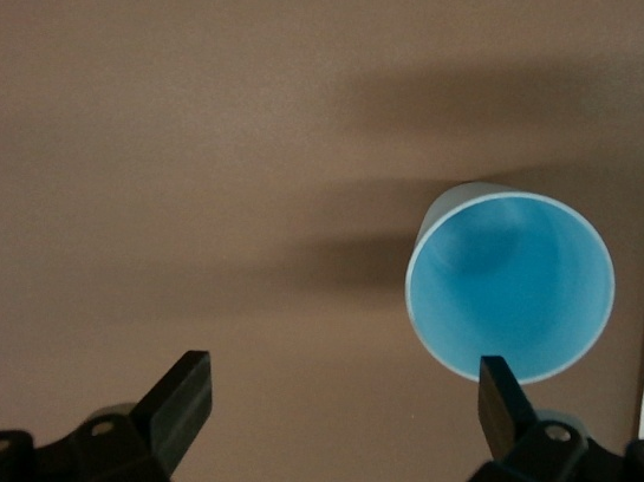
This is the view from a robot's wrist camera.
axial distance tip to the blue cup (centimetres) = 8
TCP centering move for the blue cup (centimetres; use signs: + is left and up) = -8, 2
